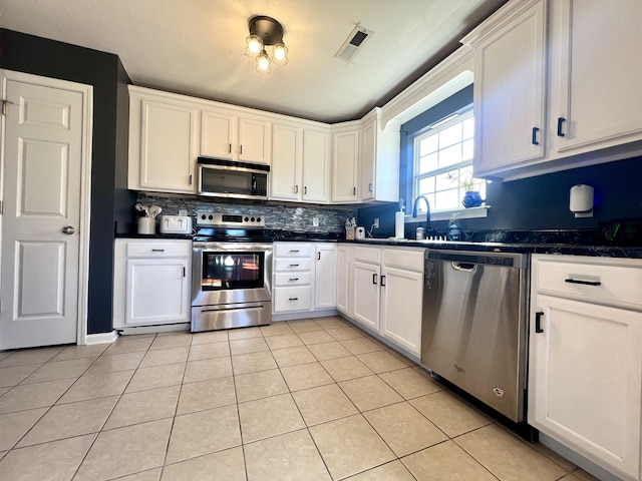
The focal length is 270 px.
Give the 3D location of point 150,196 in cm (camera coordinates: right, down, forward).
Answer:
(-189, -49, 297)

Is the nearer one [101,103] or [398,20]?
[398,20]

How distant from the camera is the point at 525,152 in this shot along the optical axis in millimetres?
1531

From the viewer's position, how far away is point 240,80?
8.57ft

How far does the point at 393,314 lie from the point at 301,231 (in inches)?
72.2

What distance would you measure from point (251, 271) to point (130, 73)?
87.9 inches

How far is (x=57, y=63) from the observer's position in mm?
2146

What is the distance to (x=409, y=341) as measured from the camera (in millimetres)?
1925

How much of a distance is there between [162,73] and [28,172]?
1.39 metres

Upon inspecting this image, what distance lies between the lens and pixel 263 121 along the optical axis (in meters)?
3.08

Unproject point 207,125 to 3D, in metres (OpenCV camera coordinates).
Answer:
(-1.22, -1.23, 2.86)

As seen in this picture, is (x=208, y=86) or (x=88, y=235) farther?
(x=208, y=86)

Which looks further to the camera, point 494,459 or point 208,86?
point 208,86

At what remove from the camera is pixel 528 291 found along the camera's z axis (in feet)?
4.00

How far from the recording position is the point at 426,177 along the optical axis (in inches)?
110

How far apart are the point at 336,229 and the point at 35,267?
118 inches

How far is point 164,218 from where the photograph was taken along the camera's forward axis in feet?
8.63

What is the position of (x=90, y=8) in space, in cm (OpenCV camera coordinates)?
(-157, -159, 182)

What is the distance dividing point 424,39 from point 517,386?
2.35 metres

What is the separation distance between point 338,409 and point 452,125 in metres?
2.53

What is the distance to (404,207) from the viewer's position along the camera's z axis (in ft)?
9.83

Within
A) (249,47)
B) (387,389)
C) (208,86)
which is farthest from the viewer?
(208,86)

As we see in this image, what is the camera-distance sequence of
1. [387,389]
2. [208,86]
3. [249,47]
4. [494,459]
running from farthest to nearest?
[208,86]
[249,47]
[387,389]
[494,459]
